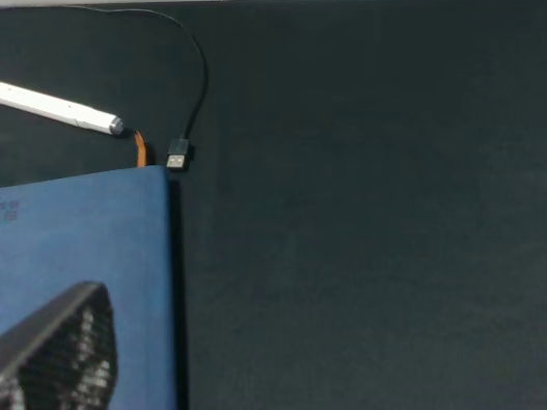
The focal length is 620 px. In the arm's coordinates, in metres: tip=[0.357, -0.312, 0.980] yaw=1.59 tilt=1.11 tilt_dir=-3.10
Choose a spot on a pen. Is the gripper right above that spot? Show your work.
Pen: pixel (57, 108)
Where the gripper would land: below the image
Offset right in the image ≈ -0.230 m
Offset up in the image ≈ 0.307 m
Image right, in the arm's axes = (cos(yaw), sin(yaw)) = (cos(1.59), sin(1.59)) = (-0.019, 1.000)
Image up, in the arm's axes = (-sin(yaw), cos(yaw)) = (-1.000, -0.019)
Move = offset right · image right + offset up · image up = -0.230 · (-0.019, 1.000) + 0.307 · (-1.000, -0.019) = (-0.303, -0.236) m
New position = tip + move = (0.357, -0.312) + (-0.303, -0.236) = (0.054, -0.548) m
Length of the move = √((-0.303)² + (-0.236)²) = 0.384 m
Lined up (within 0.02 m)? 0.384 ≥ 0.02, so no
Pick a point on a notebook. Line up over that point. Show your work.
Notebook: pixel (84, 244)
Where the gripper would land: below the image
Offset right in the image ≈ -0.168 m
Offset up in the image ≈ 0.166 m
Image right, in the arm's axes = (cos(yaw), sin(yaw)) = (cos(1.59), sin(1.59)) = (-0.019, 1.000)
Image up, in the arm's axes = (-sin(yaw), cos(yaw)) = (-1.000, -0.019)
Move = offset right · image right + offset up · image up = -0.168 · (-0.019, 1.000) + 0.166 · (-1.000, -0.019) = (-0.163, -0.171) m
New position = tip + move = (0.357, -0.312) + (-0.163, -0.171) = (0.194, -0.483) m
Length of the move = √((-0.163)² + (-0.171)²) = 0.236 m
Lined up already (within 0.02 m)? 0.236 ≥ 0.02, so no
